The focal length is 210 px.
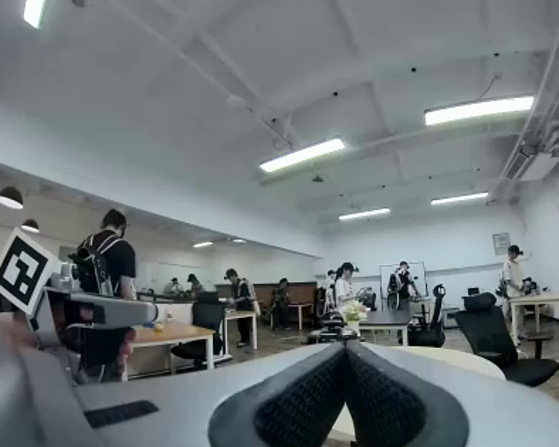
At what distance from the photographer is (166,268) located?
20.980 ft

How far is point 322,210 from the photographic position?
5.797 meters

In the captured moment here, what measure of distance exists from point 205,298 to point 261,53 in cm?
338.0

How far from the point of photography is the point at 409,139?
9.955 feet

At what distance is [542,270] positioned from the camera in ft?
7.384

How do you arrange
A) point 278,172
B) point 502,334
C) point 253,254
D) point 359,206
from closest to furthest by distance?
point 502,334 < point 278,172 < point 359,206 < point 253,254

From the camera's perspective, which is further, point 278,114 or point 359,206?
point 359,206

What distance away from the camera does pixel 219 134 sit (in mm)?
3796

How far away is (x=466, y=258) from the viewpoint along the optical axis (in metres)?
3.953

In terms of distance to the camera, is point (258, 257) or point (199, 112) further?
point (258, 257)

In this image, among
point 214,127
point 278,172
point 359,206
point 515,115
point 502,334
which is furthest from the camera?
point 359,206

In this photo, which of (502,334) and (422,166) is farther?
(422,166)

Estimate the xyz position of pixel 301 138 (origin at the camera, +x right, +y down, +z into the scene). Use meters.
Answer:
(0.338, -1.512, 3.707)

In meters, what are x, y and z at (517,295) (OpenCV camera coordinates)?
(3.889, 1.216, 2.014)

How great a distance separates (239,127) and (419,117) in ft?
9.642

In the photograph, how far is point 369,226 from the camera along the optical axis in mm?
5882

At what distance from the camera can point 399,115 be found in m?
2.782

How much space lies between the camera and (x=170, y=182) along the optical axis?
342.6 centimetres

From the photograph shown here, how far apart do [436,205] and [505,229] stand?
6.586 feet

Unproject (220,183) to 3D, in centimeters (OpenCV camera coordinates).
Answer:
(-112.2, -74.4, 417.0)

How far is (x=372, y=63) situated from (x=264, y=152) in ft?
8.183

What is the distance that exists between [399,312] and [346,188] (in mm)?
3173

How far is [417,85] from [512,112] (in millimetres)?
1590
